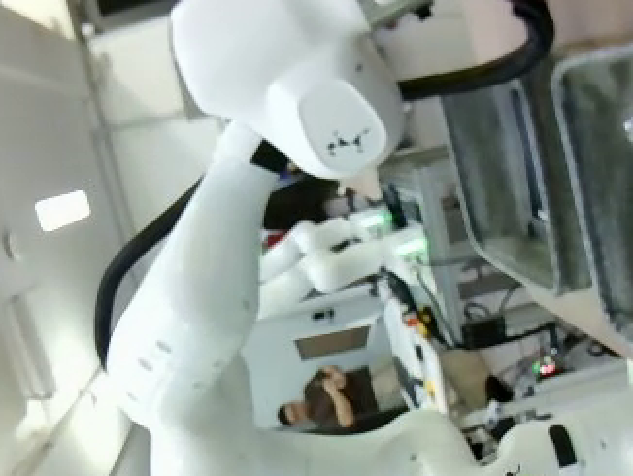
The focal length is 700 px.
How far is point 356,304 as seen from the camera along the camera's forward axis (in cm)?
311.0

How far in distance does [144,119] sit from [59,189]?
4.768 feet

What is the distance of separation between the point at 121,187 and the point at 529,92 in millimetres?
5564

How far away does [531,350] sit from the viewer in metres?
2.612

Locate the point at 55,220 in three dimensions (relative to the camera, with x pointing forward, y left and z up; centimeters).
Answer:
(423.8, 161.7, 13.2)

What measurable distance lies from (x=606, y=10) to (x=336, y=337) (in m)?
2.588

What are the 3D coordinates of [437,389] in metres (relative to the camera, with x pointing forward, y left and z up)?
(2.310, -0.407, -0.497)

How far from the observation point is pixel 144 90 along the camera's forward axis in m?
5.682

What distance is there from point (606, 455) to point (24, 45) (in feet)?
15.036

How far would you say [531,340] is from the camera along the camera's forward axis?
259.2 cm

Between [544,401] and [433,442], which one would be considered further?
[544,401]

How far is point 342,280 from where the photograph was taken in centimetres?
235.4

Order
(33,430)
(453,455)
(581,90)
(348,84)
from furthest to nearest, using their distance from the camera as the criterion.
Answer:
(33,430)
(453,455)
(581,90)
(348,84)

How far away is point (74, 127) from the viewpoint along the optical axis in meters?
5.115

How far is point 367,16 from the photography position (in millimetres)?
439

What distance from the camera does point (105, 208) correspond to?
538.1cm

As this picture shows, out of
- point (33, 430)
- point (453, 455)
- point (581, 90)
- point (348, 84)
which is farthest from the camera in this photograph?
point (33, 430)

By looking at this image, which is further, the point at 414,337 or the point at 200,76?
the point at 414,337

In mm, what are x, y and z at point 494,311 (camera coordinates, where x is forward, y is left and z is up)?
(2398, -614, -245)

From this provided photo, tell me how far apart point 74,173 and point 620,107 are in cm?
474.6

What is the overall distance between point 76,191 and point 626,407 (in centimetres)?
448.7

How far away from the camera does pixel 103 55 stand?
220.23 inches
